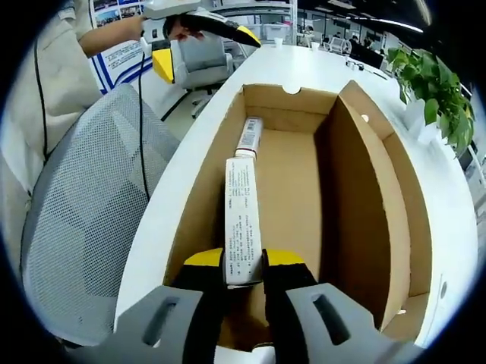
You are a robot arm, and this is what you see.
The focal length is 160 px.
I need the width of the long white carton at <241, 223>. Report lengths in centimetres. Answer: 2.7 centimetres
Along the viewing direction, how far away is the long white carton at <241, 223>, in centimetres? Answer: 12.5 centimetres
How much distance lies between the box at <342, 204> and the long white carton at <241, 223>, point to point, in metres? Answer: 0.123 metres
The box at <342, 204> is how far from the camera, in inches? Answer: 6.4 inches
